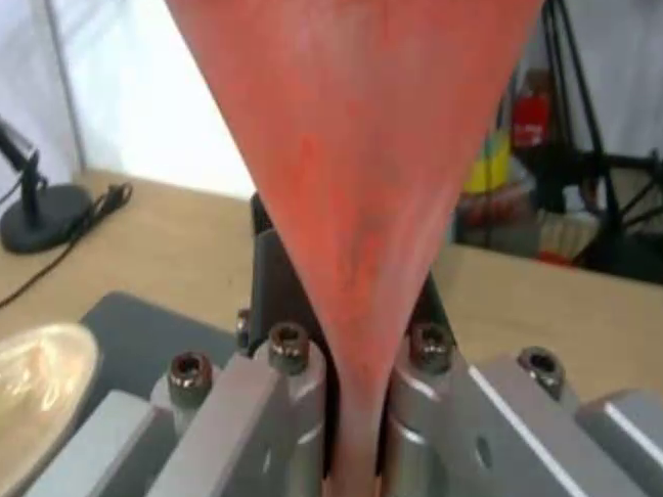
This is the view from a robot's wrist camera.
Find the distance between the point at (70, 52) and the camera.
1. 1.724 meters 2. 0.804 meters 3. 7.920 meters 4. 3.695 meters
2

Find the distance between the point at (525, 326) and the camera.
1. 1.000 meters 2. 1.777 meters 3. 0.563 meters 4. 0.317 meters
3

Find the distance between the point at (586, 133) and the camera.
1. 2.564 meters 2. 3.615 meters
1

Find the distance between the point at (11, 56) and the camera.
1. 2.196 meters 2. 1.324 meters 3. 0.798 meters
3

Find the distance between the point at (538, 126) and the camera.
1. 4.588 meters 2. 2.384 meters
2

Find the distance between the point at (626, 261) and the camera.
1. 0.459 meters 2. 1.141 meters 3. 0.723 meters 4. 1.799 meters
4

